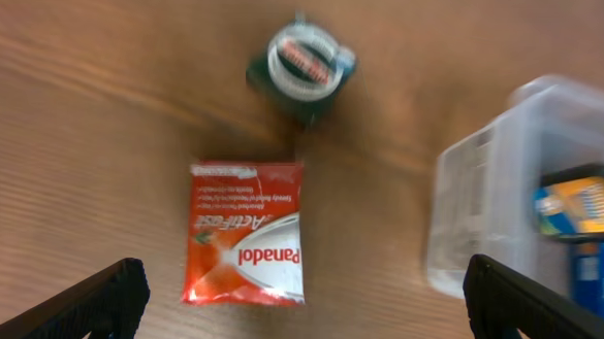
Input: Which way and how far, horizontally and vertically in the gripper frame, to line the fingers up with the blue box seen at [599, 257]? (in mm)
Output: Right by 212 millimetres, down by 95 millimetres.
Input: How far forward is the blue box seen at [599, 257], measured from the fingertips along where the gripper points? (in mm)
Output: 108 millimetres.
